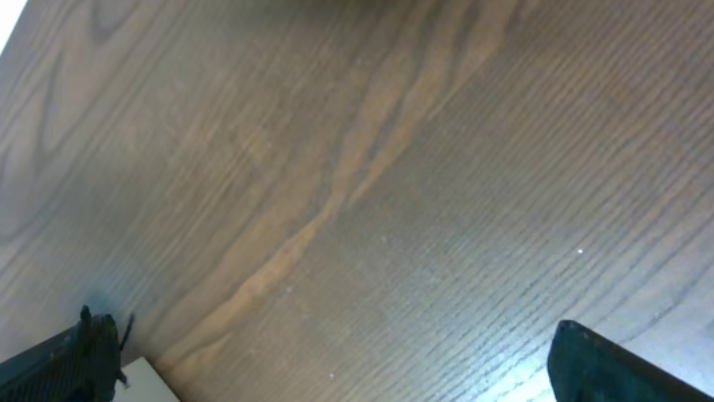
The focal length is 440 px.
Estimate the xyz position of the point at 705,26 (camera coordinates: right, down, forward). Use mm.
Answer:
(174, -88, 224)

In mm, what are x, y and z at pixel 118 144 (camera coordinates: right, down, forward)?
(-201, -48, 354)

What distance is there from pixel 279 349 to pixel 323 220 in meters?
0.104

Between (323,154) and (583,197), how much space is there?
0.159 meters

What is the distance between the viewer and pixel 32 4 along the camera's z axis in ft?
1.223

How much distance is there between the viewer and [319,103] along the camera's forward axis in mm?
293

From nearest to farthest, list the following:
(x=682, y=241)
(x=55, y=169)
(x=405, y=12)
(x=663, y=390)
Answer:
(x=663, y=390) < (x=682, y=241) < (x=405, y=12) < (x=55, y=169)

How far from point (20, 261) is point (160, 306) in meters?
0.178

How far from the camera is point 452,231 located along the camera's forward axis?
0.273m

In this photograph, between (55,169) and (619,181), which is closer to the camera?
(619,181)

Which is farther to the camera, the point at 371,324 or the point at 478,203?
the point at 371,324

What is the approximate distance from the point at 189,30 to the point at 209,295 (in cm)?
20.6

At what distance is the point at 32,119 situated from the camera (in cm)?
38.6

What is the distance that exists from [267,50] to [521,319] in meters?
0.242

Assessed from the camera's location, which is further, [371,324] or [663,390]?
[371,324]

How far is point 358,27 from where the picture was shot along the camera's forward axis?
280 mm

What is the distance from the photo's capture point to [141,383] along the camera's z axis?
34.1cm

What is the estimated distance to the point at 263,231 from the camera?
317 mm

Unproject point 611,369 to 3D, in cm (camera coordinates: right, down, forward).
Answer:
(4.4, 2.9, 7.8)

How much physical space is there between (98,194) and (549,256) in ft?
1.172

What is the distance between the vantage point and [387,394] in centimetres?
29.7

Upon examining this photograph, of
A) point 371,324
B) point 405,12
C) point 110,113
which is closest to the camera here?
point 405,12

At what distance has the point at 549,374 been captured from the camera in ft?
0.328
